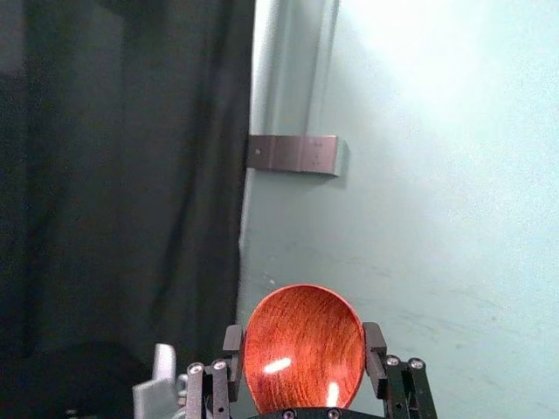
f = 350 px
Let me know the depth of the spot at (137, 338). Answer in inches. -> Estimated at 34.2 in.
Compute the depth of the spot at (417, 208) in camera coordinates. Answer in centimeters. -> The camera is 69.1 cm from the spot at (417, 208).
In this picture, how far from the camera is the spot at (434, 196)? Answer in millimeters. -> Roughly 672 mm from the viewpoint.
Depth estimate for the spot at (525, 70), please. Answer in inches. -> 22.9 in or so.
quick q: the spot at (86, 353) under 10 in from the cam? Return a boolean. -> false
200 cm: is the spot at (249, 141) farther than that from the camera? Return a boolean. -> false
